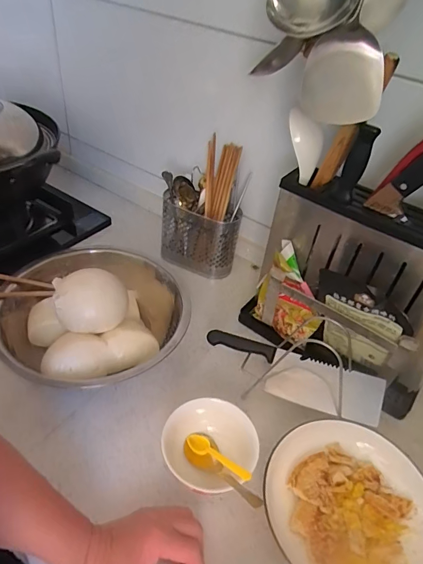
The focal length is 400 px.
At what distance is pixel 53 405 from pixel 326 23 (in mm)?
572

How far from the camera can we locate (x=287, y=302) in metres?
0.63

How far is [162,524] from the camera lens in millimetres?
404

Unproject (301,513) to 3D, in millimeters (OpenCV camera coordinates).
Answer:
(104, 268, 458)

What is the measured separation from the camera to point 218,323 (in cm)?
70.4

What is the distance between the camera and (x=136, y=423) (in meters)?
0.54

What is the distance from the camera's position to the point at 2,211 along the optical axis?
2.424ft

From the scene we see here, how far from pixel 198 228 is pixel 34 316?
0.31 metres

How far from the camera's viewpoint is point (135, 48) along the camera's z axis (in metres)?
0.59

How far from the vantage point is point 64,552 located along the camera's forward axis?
1.204 ft

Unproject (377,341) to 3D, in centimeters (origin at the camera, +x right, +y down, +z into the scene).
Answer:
(22.3, 8.0, 53.1)

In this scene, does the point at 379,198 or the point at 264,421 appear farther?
the point at 264,421

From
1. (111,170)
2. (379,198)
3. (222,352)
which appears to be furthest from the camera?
(111,170)

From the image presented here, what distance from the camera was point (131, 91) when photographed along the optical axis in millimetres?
797

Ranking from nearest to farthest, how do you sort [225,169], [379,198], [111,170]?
[379,198], [225,169], [111,170]

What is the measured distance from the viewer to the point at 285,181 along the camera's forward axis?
558 mm

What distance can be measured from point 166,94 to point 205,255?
0.35 metres

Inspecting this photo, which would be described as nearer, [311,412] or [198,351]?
[311,412]

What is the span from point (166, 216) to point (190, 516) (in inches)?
19.66

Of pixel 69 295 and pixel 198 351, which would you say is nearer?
pixel 69 295

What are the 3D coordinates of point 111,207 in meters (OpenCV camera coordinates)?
(-0.248, -0.185, 0.986)

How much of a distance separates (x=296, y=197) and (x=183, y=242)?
270mm

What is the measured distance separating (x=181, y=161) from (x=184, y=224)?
525 mm
